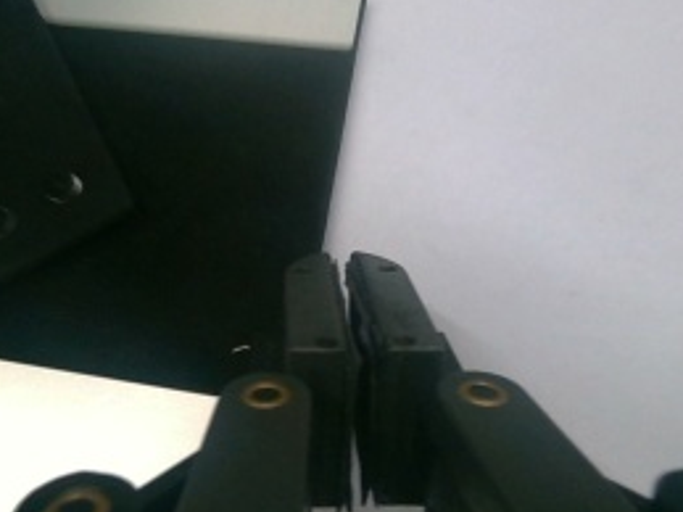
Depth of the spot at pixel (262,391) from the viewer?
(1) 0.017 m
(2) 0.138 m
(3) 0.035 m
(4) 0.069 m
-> 4
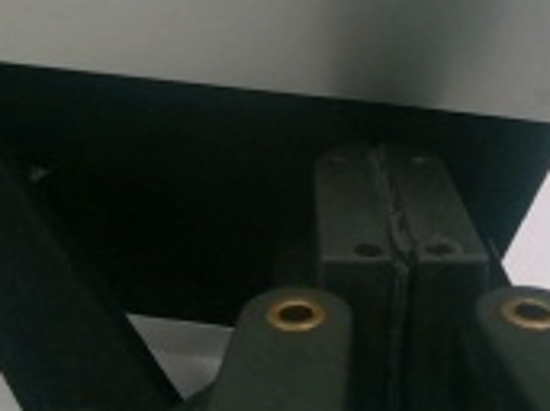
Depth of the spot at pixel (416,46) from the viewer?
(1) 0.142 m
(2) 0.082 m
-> 2
